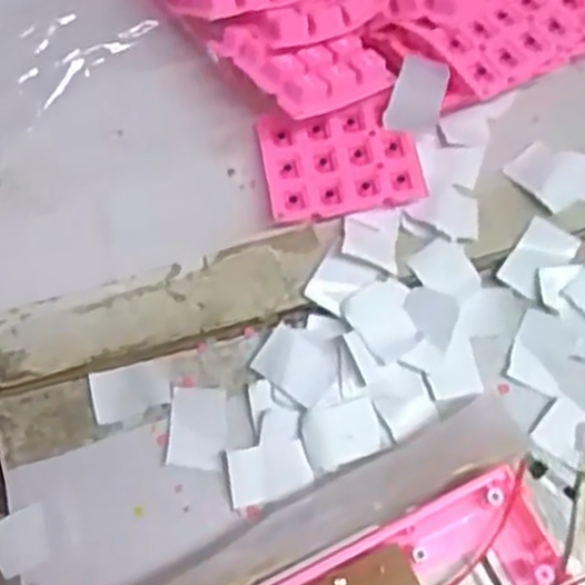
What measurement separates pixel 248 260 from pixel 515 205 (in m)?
0.107

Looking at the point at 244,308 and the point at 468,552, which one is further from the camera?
the point at 244,308

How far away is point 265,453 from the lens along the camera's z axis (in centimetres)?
31.2

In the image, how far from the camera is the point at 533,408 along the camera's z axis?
323mm

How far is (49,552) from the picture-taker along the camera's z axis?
30.1cm

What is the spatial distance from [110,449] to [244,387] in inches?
2.13

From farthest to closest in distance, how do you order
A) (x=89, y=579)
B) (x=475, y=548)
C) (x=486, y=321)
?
(x=486, y=321) > (x=89, y=579) > (x=475, y=548)

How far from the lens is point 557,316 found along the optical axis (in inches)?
13.03

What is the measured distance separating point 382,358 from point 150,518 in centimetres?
10.1

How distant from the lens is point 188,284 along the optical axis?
0.329 m

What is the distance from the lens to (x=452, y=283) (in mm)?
331

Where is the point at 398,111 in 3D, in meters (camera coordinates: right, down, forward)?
(0.041, -0.070, 0.333)

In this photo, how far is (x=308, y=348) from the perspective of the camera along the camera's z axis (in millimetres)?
323

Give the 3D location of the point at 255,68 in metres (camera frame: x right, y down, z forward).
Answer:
(-0.014, -0.085, 0.324)

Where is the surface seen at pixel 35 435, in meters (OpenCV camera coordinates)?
(-0.096, 0.053, 0.318)

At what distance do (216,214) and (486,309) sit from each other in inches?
4.38

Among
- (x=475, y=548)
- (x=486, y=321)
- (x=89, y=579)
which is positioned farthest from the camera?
(x=486, y=321)

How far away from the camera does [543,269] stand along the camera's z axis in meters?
0.335

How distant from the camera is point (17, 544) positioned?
0.988 ft

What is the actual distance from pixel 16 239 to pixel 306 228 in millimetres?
114

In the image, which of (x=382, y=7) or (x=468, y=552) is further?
(x=382, y=7)

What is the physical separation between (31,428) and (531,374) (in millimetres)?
188
